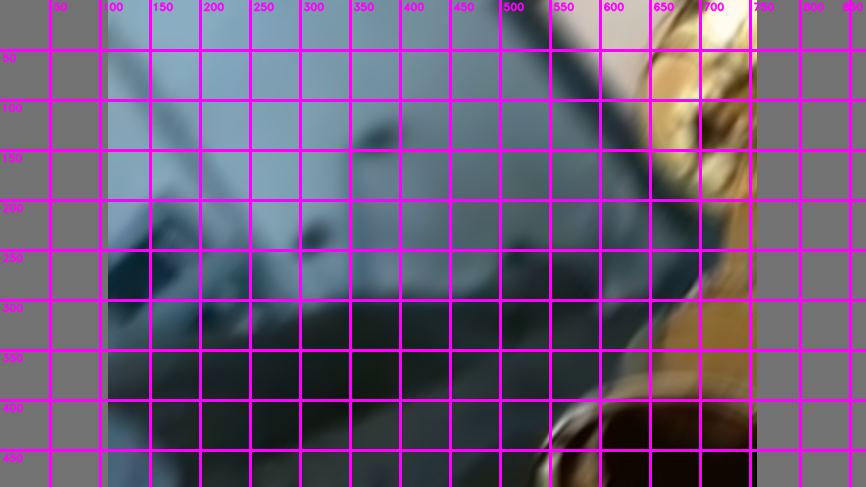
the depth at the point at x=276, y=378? 2.9 feet
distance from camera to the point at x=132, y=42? 7.3 feet
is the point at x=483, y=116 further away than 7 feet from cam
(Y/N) N
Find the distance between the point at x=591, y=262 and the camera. 4.6 feet
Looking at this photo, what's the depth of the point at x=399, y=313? 3.6 feet
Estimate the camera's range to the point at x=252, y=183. 6.8 feet
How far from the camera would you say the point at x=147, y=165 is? 7.9 feet
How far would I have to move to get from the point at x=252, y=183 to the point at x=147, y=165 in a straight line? 1.6 feet
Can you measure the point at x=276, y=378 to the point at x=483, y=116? 2.3 feet
